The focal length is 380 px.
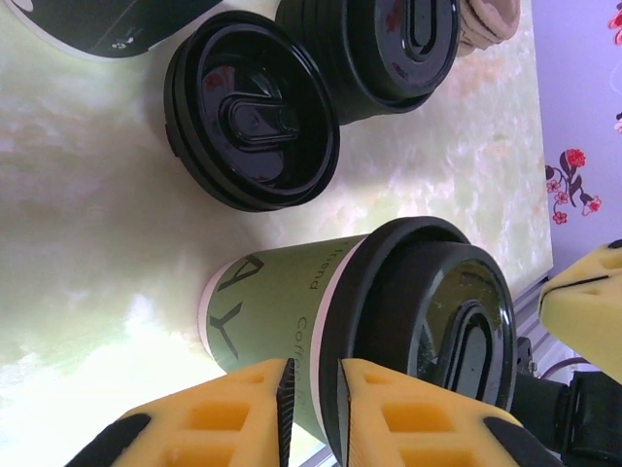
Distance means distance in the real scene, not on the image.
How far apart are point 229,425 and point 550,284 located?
12.7 cm

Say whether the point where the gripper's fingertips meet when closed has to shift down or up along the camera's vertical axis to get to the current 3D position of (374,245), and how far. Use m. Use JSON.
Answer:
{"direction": "up", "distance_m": 0.026}

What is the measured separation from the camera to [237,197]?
0.164m

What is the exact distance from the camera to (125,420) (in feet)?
0.202

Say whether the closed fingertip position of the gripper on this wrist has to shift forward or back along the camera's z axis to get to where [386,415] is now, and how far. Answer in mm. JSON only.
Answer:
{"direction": "back", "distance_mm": 27}

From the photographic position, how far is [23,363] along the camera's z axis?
14.0cm

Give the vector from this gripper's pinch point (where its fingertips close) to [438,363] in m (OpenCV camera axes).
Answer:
(0.035, 0.007, 0.011)

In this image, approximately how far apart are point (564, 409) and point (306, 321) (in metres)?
0.341

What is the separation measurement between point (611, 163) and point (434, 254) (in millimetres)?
606

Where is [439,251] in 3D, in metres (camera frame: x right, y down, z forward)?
(0.037, 0.005, 0.110)

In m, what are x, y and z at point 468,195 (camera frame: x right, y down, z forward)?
(0.159, -0.038, 0.383)

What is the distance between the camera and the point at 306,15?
198 mm

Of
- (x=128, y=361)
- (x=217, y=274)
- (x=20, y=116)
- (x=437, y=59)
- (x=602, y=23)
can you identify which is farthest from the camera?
(x=602, y=23)

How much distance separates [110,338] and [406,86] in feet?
0.608

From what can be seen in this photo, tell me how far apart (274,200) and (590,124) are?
59.8 cm

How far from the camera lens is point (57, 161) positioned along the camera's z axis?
5.84 inches

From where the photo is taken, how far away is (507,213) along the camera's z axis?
1.476 ft

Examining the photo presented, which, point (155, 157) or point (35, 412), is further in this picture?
point (155, 157)

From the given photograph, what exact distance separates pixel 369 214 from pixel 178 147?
155mm

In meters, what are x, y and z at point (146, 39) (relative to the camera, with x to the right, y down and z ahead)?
(-0.060, -0.070, 0.137)

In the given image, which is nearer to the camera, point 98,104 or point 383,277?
point 383,277

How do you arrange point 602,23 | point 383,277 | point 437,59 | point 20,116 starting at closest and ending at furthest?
1. point 383,277
2. point 20,116
3. point 437,59
4. point 602,23

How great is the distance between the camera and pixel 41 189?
0.145 meters

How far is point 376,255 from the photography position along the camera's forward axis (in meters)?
0.107

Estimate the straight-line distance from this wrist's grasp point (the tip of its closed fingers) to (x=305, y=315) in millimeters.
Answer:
20

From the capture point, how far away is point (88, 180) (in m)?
0.156

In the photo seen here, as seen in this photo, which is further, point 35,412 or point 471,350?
point 35,412
